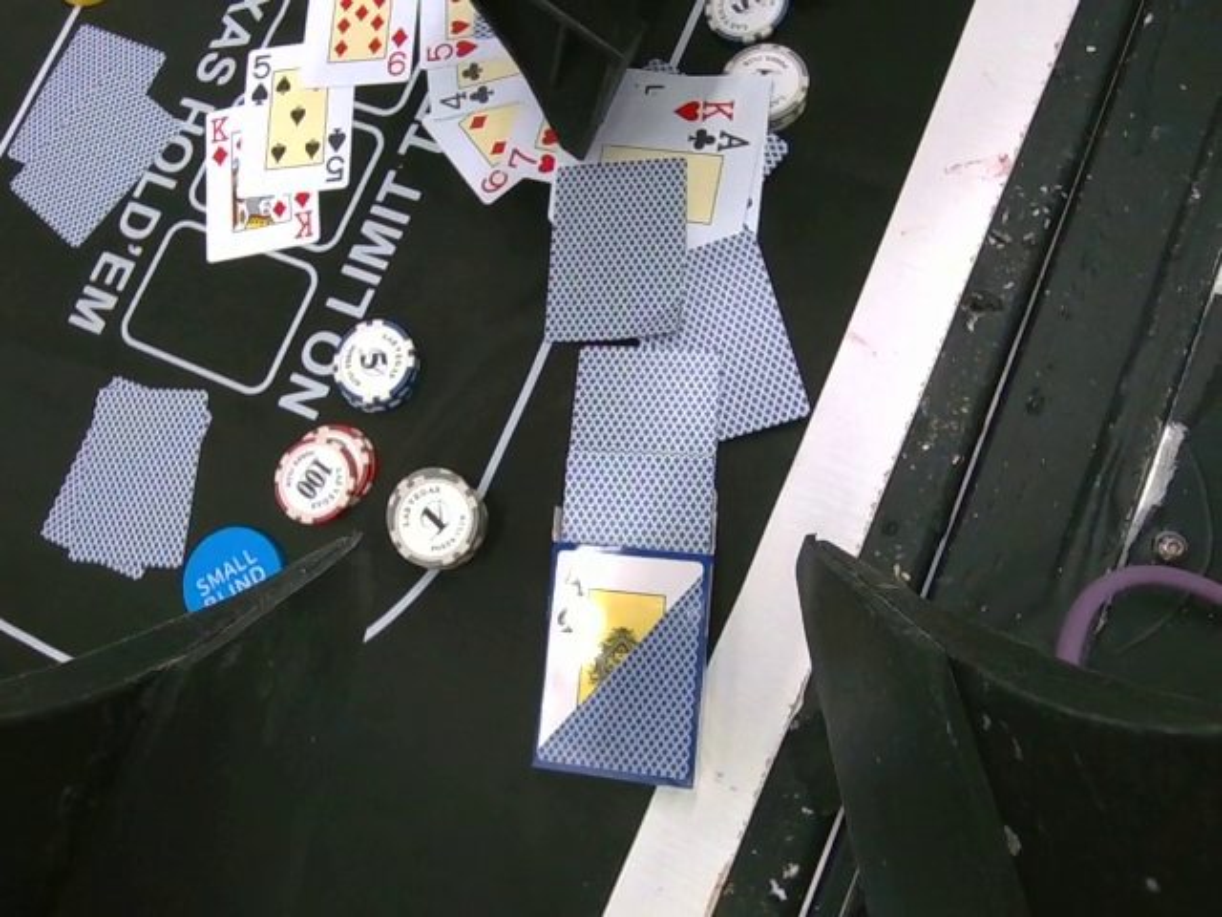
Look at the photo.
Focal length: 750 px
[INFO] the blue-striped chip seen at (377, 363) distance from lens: 34 centimetres.
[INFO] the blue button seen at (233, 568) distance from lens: 35 centimetres.
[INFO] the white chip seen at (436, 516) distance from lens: 32 centimetres.
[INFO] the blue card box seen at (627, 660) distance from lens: 30 centimetres.
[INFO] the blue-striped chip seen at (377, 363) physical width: 4 centimetres.
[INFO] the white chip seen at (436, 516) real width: 5 centimetres.
